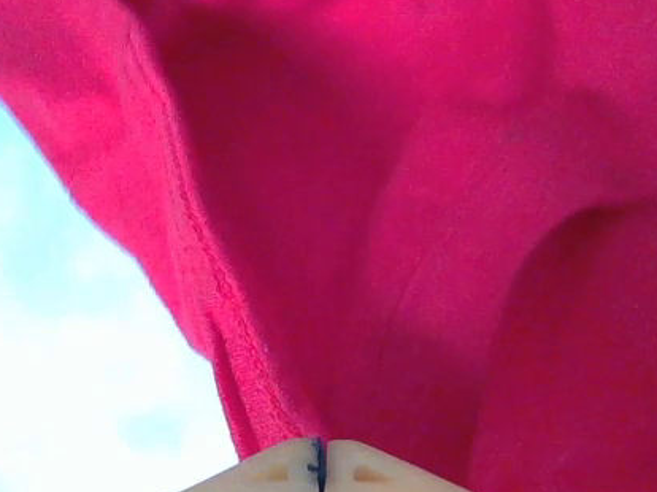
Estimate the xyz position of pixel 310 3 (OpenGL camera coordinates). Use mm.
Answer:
(-6, 75, -192)

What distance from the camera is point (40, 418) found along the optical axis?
213mm

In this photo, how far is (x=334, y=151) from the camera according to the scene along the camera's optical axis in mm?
182

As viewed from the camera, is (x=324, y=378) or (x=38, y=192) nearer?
(x=324, y=378)

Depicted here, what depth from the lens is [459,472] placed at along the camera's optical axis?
0.147m

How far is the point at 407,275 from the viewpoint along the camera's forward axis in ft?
0.531

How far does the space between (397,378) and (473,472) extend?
0.028 meters

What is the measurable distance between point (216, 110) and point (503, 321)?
105 mm

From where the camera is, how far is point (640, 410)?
0.141 metres

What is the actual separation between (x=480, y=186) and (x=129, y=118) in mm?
116

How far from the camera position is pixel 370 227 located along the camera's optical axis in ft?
0.563

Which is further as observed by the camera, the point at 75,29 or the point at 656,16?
the point at 75,29

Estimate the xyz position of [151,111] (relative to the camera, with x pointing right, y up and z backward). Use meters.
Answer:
(-0.052, 0.039, -0.181)

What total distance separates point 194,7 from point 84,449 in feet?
0.492

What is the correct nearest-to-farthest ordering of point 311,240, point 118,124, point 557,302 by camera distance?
point 557,302 → point 311,240 → point 118,124

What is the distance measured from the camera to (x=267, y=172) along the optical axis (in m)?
0.183

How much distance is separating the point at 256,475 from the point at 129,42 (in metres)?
0.152

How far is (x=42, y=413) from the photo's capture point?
0.698ft

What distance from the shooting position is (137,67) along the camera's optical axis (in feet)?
0.608

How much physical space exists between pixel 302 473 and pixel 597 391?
9.2 cm

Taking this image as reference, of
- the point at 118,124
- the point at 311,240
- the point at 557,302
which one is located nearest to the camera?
the point at 557,302

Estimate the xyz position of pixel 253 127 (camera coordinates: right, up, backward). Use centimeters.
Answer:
(-2.3, 3.6, -18.9)

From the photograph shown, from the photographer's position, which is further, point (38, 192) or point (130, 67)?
point (38, 192)
